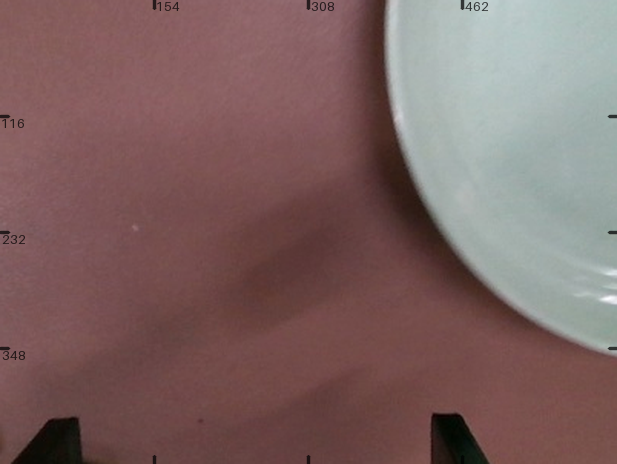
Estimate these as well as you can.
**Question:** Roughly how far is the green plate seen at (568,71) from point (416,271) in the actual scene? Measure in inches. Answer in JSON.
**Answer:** {"result_in": 3}

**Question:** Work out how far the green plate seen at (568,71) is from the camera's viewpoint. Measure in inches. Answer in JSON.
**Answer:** {"result_in": 7}

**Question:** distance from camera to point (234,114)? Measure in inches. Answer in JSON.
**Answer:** {"result_in": 7}

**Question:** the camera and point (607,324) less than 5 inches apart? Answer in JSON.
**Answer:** {"result": false}

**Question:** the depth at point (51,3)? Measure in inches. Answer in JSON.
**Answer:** {"result_in": 7}

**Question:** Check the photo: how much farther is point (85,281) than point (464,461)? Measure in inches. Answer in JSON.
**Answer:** {"result_in": 3}

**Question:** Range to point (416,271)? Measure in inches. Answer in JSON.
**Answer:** {"result_in": 8}

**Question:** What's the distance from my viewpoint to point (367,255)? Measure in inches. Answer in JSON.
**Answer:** {"result_in": 8}

